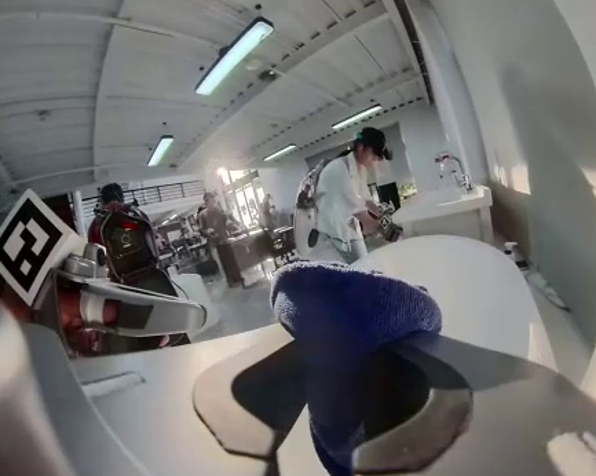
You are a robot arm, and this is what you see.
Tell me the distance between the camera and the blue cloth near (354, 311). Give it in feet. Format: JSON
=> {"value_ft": 0.3}
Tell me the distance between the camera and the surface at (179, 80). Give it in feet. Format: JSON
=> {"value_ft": 6.7}
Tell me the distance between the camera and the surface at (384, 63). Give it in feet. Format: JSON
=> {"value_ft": 8.0}
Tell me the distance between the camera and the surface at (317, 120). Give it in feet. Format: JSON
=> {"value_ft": 12.8}
